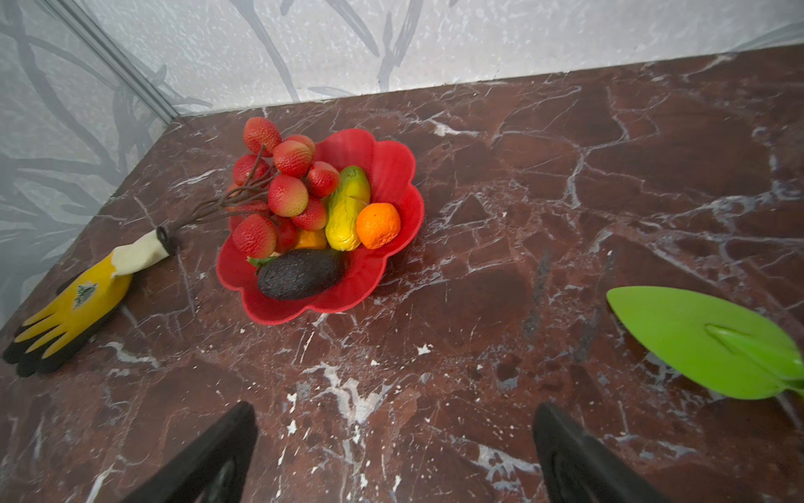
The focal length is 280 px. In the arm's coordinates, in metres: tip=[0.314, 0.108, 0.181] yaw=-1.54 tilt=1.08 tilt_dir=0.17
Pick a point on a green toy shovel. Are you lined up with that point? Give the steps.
Green toy shovel: pixel (713, 339)
Going straight down, the gripper lands at: (443, 440)
Gap right in the picture ≈ 0.197 m
Gap up in the picture ≈ 0.051 m
Picture right, in the arm's axes = (cos(yaw), sin(yaw)) = (cos(-1.54), sin(-1.54)) = (0.031, -1.000)
Picture up, in the arm's axes = (-sin(yaw), cos(yaw)) = (1.000, 0.031)
Move = gap right × picture right + gap up × picture up = 0.197 × (0.031, -1.000) + 0.051 × (1.000, 0.031) = (0.057, -0.195) m
Target = tip + move = (0.314, 0.108) + (0.057, -0.195) = (0.371, -0.087) m
Length of the move = √(0.057² + (-0.195)²) = 0.203 m
Lined up (within 0.02 m)? 0.203 ≥ 0.02, so no
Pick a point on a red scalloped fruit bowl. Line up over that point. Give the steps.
Red scalloped fruit bowl: pixel (386, 159)
Going straight down, the gripper lands at: (443, 440)
Gap right in the picture ≈ -0.034 m
Gap up in the picture ≈ 0.281 m
Picture right, in the arm's axes = (cos(yaw), sin(yaw)) = (cos(-1.54), sin(-1.54)) = (0.031, -1.000)
Picture up, in the arm's axes = (-sin(yaw), cos(yaw)) = (1.000, 0.031)
Move = gap right × picture right + gap up × picture up = -0.034 × (0.031, -1.000) + 0.281 × (1.000, 0.031) = (0.280, 0.043) m
Target = tip + move = (0.314, 0.108) + (0.280, 0.043) = (0.594, 0.151) m
Length of the move = √(0.280² + 0.043²) = 0.283 m
Lined up already (within 0.02 m)? 0.283 ≥ 0.02, so no
